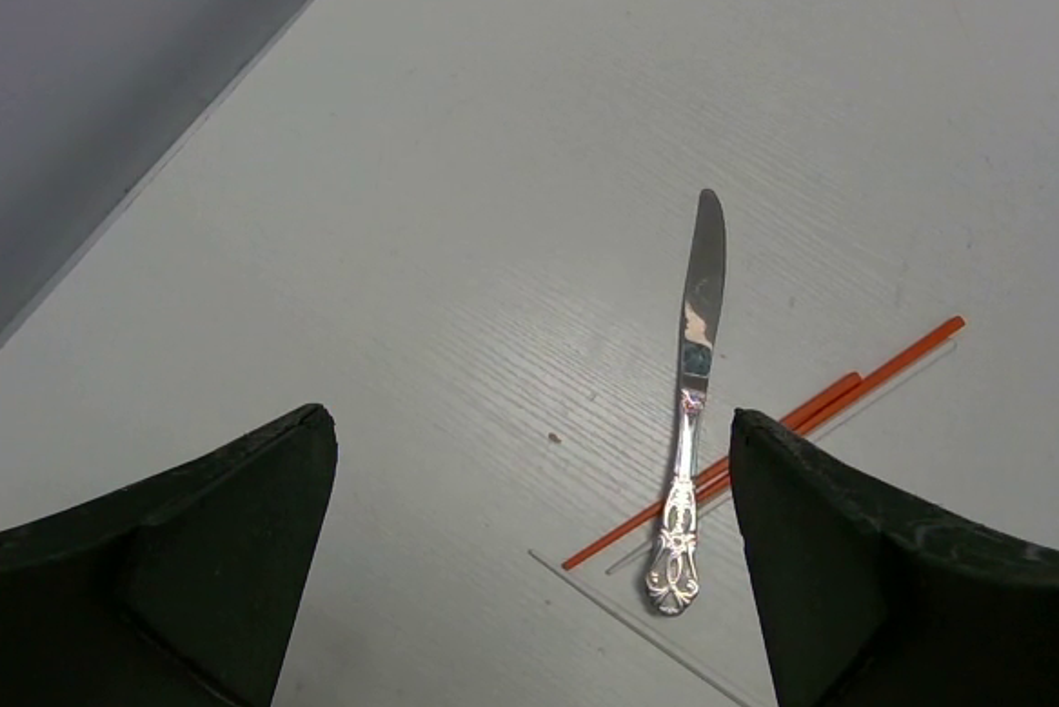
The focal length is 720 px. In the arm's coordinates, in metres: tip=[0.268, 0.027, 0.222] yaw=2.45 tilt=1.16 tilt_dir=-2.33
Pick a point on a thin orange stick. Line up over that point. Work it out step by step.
Thin orange stick: at (849, 382)
Spot straight below the gripper: (480, 492)
Offset right in the picture ≈ 0.197 m
Offset up in the picture ≈ 0.061 m
Picture right, in the arm's axes = (cos(yaw), sin(yaw)) = (cos(2.45), sin(2.45)) = (-0.770, 0.638)
Picture up, in the arm's axes = (-sin(yaw), cos(yaw)) = (-0.638, -0.770)
Move = offset right * picture right + offset up * picture up = 0.197 * (-0.770, 0.638) + 0.061 * (-0.638, -0.770) = (-0.191, 0.079) m
Target = tip + move = (0.268, 0.027) + (-0.191, 0.079) = (0.077, 0.106) m
Distance to move = sqrt((-0.191)^2 + 0.079^2) = 0.207 m
Lined up before the move (within 0.02 m)? 0.207 >= 0.02, so no
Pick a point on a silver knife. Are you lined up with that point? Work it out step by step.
Silver knife: at (671, 580)
Spot straight below the gripper: (480, 492)
Offset right in the picture ≈ 0.094 m
Offset up in the picture ≈ -0.042 m
Picture right, in the arm's axes = (cos(yaw), sin(yaw)) = (cos(2.45), sin(2.45)) = (-0.770, 0.638)
Picture up, in the arm's axes = (-sin(yaw), cos(yaw)) = (-0.638, -0.770)
Move = offset right * picture right + offset up * picture up = 0.094 * (-0.770, 0.638) + (-0.042) * (-0.638, -0.770) = (-0.046, 0.092) m
Target = tip + move = (0.268, 0.027) + (-0.046, 0.092) = (0.222, 0.119) m
Distance to move = sqrt((-0.046)^2 + 0.092^2) = 0.103 m
Lined up (within 0.02 m)? 0.103 >= 0.02, so no
